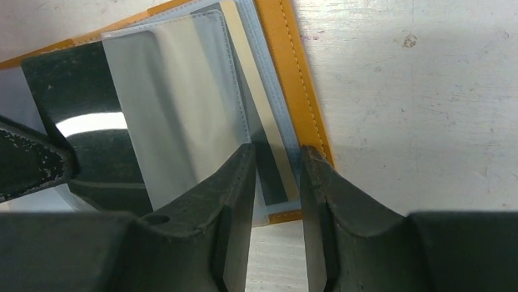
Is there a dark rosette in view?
No.
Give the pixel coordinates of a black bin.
Can't see any black bin.
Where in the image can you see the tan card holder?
296,59
